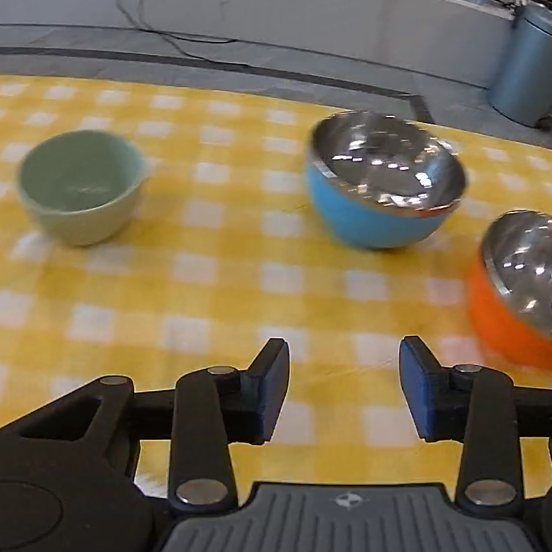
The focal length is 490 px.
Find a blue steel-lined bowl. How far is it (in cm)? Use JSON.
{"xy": [383, 183], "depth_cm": 40.7}
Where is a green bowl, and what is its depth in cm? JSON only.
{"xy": [80, 180], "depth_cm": 33.7}
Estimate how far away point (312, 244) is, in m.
0.38
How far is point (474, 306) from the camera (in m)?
0.34
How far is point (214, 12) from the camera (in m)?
1.50
